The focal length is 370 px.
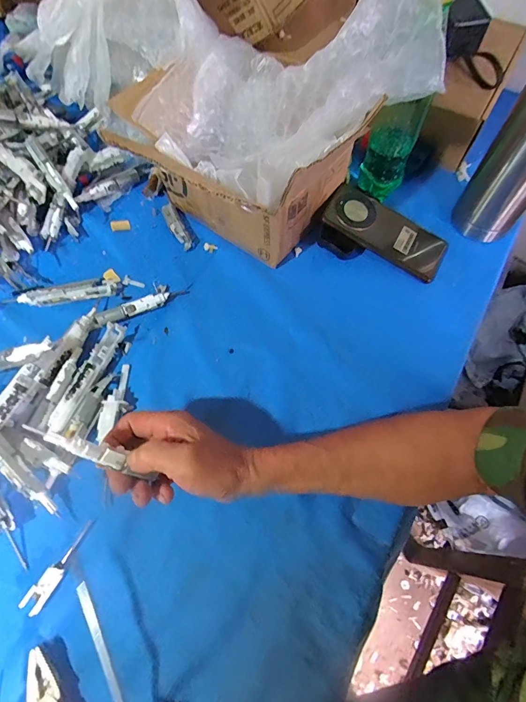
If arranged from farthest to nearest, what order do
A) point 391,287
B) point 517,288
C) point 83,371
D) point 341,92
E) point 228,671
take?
point 517,288, point 391,287, point 83,371, point 341,92, point 228,671

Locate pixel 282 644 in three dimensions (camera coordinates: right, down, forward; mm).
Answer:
(17, 257, 323)

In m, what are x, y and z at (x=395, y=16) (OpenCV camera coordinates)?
(0.126, -0.316, 0.349)

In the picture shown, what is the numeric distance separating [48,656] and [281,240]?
1.555ft

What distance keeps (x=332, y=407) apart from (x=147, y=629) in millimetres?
280

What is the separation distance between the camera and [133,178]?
0.550 m

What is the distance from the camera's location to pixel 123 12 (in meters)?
0.486

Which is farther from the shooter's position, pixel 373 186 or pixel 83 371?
pixel 373 186

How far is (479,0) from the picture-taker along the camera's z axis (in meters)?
0.528

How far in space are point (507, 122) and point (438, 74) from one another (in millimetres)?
142

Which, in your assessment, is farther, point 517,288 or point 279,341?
point 517,288

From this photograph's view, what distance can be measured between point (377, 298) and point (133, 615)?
1.439 feet

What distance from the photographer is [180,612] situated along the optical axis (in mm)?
336

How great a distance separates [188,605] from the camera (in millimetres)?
338

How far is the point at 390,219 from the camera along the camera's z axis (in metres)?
0.489

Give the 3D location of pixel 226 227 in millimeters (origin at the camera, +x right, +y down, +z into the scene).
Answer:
(-48, -161, 482)

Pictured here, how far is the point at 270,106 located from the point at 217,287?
22.8 centimetres

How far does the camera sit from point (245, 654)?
12.58 inches

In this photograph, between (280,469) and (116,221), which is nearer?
(280,469)

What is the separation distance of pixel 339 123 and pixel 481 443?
13.68 inches

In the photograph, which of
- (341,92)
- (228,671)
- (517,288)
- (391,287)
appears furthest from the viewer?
(517,288)

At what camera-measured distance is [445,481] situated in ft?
1.075

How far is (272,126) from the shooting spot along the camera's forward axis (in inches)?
17.69
